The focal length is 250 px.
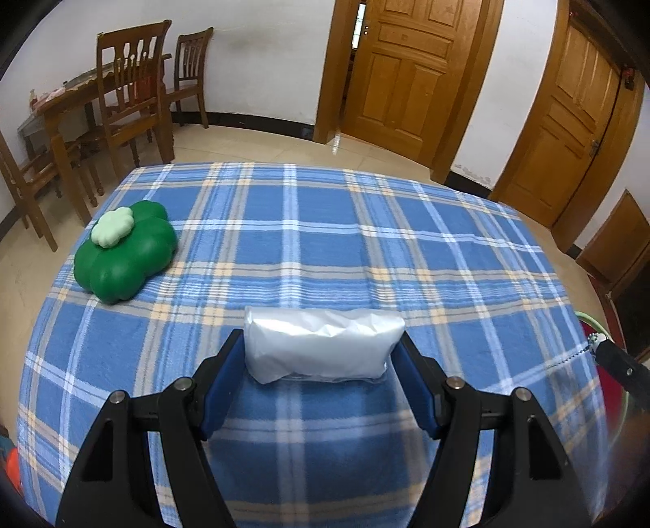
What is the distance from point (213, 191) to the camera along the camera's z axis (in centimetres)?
22.2

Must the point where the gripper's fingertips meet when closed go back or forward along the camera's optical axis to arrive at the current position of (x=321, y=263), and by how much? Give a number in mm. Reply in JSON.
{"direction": "forward", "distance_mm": 49}

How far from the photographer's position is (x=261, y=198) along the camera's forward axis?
0.22m

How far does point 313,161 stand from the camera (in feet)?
4.77

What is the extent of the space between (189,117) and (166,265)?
2.36 meters

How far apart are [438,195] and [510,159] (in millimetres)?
1570

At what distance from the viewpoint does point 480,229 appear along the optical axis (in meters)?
0.25

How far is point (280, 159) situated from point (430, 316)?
1483 mm

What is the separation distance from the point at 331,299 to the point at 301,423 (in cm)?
8.0

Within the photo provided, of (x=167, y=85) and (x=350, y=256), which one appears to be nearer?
(x=350, y=256)

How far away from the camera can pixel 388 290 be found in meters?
0.17

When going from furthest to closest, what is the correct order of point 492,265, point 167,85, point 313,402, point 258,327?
1. point 167,85
2. point 492,265
3. point 313,402
4. point 258,327

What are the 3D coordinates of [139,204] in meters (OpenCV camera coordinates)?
(-0.151, -0.053, 0.161)

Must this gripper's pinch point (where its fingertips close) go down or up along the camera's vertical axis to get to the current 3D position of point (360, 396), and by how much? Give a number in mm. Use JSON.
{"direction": "down", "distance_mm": 35}

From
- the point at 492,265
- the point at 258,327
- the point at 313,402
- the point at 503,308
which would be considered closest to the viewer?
the point at 258,327

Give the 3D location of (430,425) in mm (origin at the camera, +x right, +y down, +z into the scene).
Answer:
(34, 50, 62)

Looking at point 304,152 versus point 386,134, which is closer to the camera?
point 304,152

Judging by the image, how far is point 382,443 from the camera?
0.346ft

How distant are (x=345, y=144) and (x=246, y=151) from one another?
28.46 inches

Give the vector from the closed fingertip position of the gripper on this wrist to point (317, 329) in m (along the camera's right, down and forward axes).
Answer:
(-0.001, -0.011, -0.035)

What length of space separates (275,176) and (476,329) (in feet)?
0.78

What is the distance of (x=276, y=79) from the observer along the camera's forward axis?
1370mm

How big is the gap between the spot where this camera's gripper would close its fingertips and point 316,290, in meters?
0.04

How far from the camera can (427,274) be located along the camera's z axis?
0.616ft

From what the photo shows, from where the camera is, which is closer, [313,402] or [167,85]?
[313,402]

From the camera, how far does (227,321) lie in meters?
0.14

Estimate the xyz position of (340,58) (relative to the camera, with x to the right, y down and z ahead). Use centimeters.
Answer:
(12.0, -137.7, 120.7)
